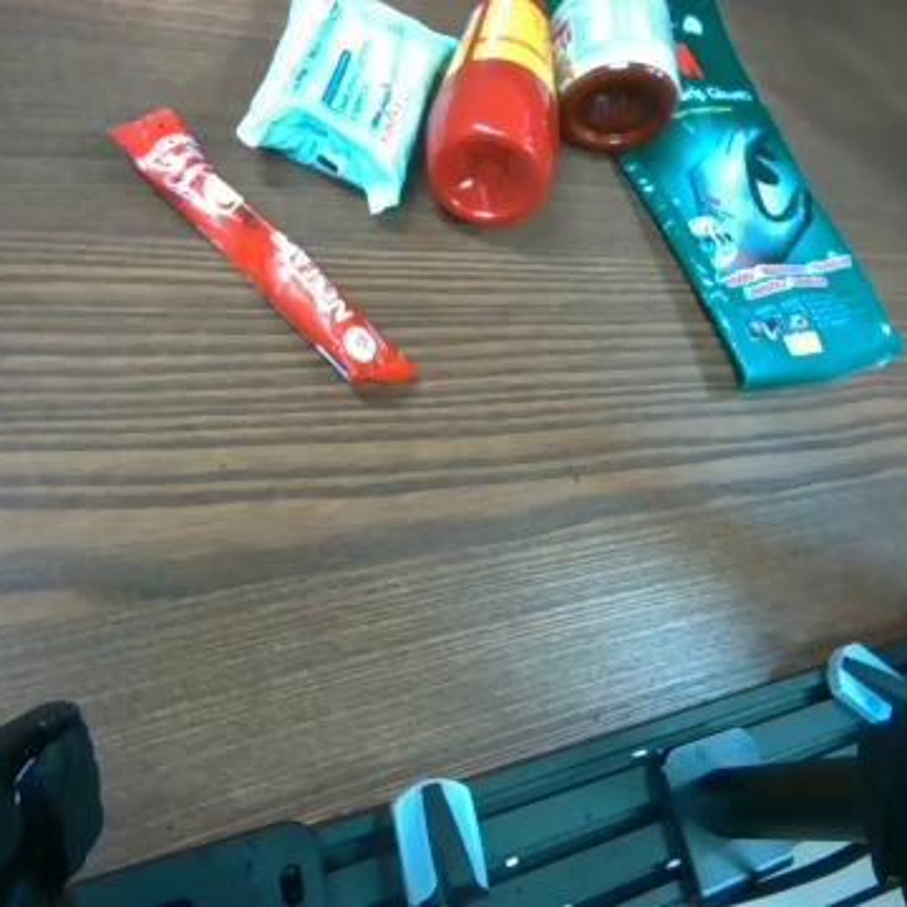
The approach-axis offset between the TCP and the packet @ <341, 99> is 0.31m.
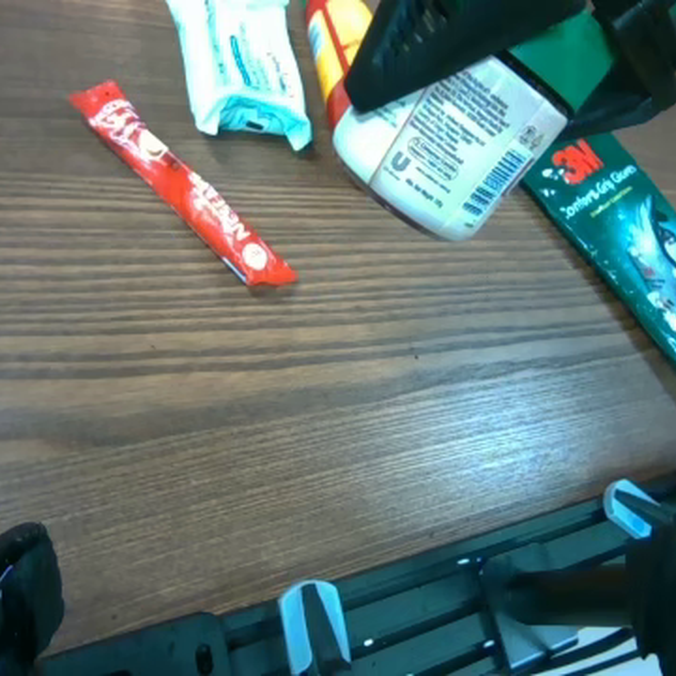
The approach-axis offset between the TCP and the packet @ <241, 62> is 0.32m.
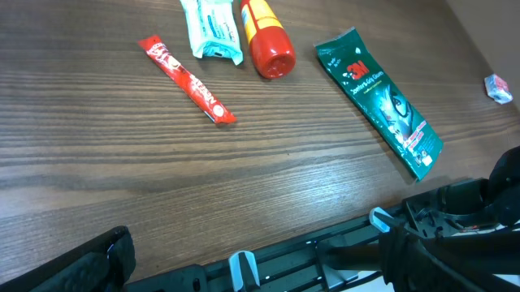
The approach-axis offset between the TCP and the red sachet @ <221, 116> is 0.24m.
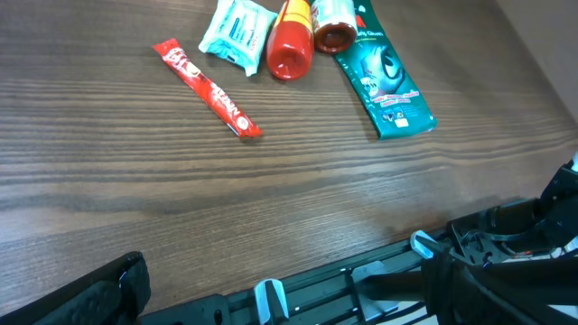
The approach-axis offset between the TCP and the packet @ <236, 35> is 0.31m.
